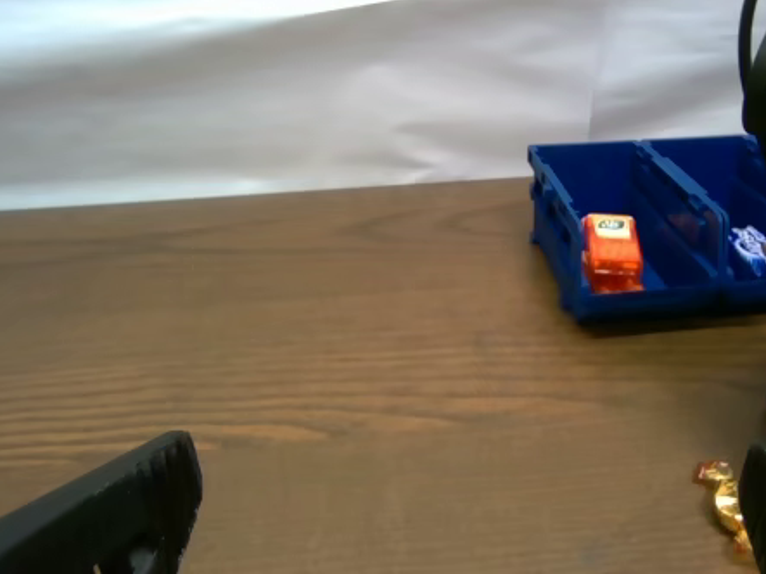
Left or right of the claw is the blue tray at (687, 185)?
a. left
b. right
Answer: b
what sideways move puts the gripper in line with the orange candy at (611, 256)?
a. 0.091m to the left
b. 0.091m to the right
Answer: b
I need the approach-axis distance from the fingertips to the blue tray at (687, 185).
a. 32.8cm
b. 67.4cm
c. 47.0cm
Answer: a
